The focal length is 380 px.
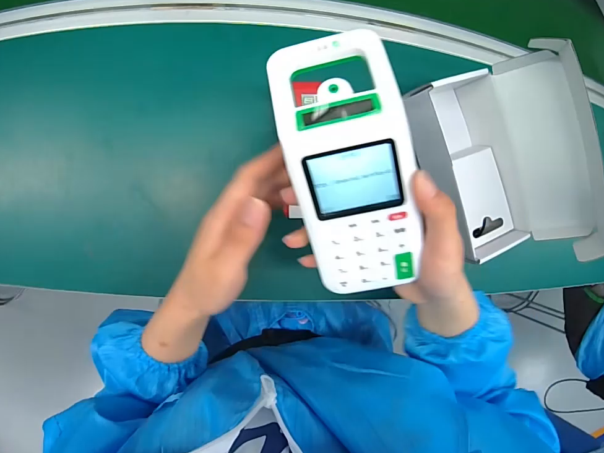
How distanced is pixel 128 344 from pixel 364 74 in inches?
11.64

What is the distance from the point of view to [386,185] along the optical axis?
0.228m

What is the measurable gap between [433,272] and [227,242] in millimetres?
140

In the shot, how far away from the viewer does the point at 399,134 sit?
21.3cm

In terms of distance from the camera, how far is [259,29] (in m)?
0.376

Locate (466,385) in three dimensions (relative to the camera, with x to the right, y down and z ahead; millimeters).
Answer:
(157, 144, 309)

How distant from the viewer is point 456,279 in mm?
252

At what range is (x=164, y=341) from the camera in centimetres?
28.2

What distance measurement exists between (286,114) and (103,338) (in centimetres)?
25.8

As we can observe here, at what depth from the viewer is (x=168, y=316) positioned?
27.8 centimetres

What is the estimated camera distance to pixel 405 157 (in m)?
0.218

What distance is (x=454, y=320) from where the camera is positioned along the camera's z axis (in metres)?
0.281

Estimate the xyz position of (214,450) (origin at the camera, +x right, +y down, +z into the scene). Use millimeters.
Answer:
(-45, 126, 183)

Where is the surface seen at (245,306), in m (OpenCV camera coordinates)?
(-0.070, 0.102, 0.470)

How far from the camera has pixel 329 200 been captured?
0.236m

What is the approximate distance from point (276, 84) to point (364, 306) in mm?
359
